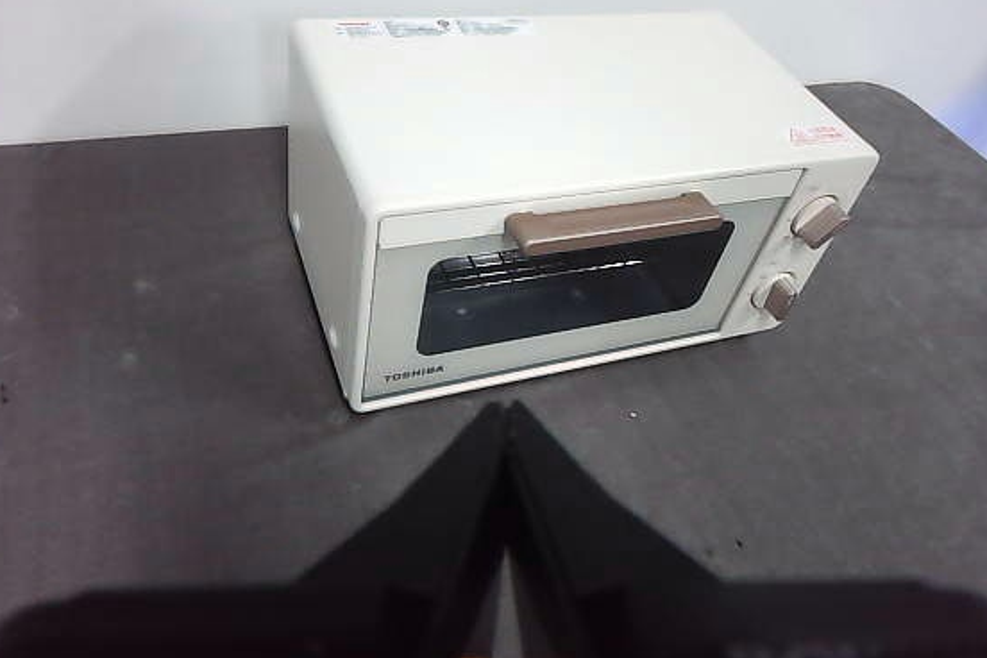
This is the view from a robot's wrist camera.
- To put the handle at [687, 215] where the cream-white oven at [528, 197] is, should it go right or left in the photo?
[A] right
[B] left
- [B]
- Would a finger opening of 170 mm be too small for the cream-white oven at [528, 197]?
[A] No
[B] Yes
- [B]
